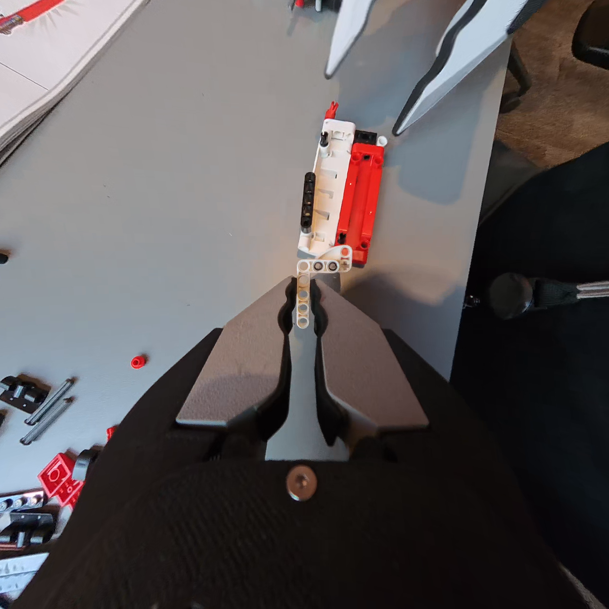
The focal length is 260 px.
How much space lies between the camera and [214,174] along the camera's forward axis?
18.8 centimetres

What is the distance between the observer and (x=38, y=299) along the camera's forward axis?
0.552 feet

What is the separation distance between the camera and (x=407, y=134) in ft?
0.66

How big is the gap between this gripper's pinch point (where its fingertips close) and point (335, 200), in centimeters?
6.9

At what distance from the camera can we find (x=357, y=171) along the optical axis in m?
0.19

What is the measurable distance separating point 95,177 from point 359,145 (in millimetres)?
191

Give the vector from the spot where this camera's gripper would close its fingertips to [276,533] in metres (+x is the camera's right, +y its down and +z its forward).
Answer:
(-0.005, 0.054, -0.109)

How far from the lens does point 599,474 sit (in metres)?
0.13

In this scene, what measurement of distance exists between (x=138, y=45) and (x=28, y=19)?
8.5 centimetres

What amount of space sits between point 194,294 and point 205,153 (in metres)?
0.11

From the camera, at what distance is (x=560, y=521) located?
151mm

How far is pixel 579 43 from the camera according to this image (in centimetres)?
25.1

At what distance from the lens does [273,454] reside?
0.526ft

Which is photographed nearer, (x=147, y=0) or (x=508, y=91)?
(x=147, y=0)

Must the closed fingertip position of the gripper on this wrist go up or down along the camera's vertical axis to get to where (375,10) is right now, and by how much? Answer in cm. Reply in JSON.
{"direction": "up", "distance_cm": 23.3}

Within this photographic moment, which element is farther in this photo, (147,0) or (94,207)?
(147,0)

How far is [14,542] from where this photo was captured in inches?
5.56

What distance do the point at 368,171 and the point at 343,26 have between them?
0.08m

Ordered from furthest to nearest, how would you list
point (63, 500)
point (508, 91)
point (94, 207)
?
point (508, 91) → point (94, 207) → point (63, 500)

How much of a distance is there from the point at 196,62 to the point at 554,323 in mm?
310

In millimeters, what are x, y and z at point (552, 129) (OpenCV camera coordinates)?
(965, -683, 996)

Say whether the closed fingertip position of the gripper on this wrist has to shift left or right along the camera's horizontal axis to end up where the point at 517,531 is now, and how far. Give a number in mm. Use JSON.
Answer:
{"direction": "right", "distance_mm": 39}

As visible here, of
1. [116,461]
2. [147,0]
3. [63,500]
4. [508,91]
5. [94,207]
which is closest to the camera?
[116,461]

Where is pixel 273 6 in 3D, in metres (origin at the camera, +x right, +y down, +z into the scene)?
(-0.026, -0.247, 0.212)

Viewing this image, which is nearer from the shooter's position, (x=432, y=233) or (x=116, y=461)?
(x=116, y=461)

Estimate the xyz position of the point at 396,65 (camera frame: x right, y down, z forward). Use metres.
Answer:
(0.076, -0.196, 0.209)

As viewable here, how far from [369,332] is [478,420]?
0.04 m
